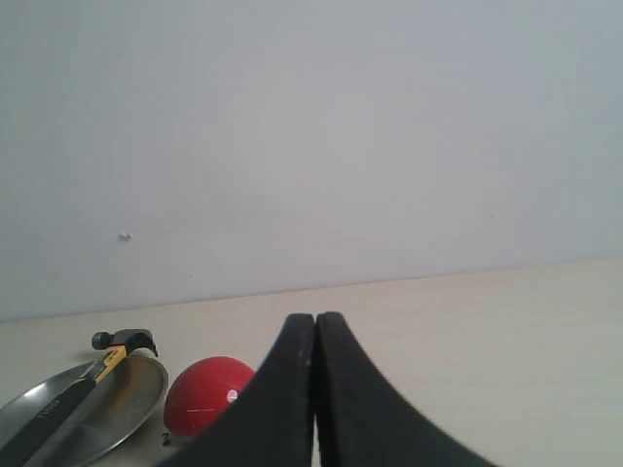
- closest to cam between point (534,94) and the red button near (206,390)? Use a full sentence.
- In this photo, of point (534,94) and the red button near (206,390), the one closer to the camera is the red button near (206,390).
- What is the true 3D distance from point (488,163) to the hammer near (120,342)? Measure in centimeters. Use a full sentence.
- The distance from point (488,163) to the hammer near (120,342) is 53.1 cm.
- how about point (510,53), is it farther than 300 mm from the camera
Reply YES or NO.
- YES
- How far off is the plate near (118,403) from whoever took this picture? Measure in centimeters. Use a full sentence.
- Along the camera's viewing axis, the plate near (118,403) is 54.2 cm out.
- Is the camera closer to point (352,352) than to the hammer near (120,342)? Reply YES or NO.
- YES
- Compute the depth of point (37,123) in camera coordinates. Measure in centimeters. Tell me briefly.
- From the lens, point (37,123) is about 73.9 cm away.
